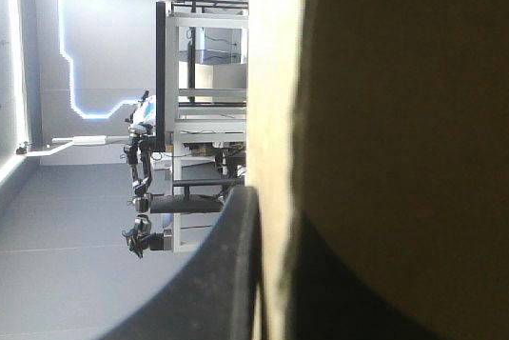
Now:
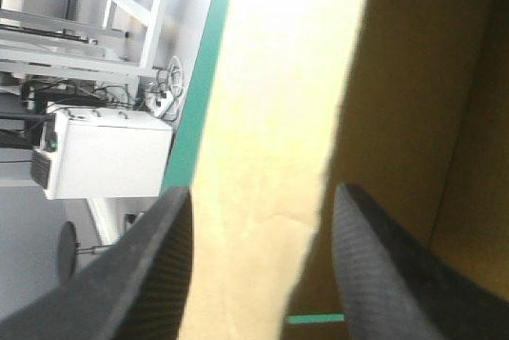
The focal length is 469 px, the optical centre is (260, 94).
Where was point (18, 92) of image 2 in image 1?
[215, 160]
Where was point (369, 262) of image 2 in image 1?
on the gripper
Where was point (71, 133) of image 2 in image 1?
hidden
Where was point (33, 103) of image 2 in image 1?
[226, 168]
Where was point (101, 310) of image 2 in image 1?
on the gripper
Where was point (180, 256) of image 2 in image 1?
on the gripper
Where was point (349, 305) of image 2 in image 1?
on the gripper
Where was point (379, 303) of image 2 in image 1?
on the gripper
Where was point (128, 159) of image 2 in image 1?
hidden
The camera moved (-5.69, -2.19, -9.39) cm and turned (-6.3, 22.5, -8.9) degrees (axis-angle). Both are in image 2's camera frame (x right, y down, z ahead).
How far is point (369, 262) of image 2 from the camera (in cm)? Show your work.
Same point in image 1: it moves with the camera, so can't triangulate
Depth by eye ≈ 8.8 cm
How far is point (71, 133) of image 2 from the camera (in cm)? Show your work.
Same point in image 1: hidden, so can't triangulate
Depth by eye ≈ 232.4 cm
